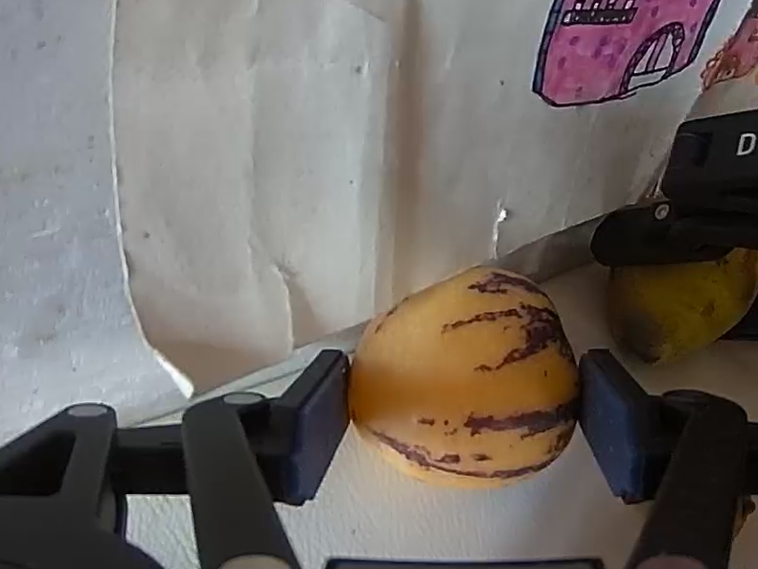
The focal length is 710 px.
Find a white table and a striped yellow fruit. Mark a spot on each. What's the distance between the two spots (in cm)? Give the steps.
White table: pixel (505, 529), depth: about 16.1 cm
Striped yellow fruit: pixel (464, 375), depth: about 13.4 cm
Offset in the image plane: about 4.9 cm
Depth offset = 16.1 - 13.4 = 2.7 cm
Distance = sqrt(offset in the image plane^2 + depth offset^2) = sqrt(4.9^2 + 2.7^2) = 5.6 cm
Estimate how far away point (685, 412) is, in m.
0.103
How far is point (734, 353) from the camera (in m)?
0.252
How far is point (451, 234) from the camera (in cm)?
15.9
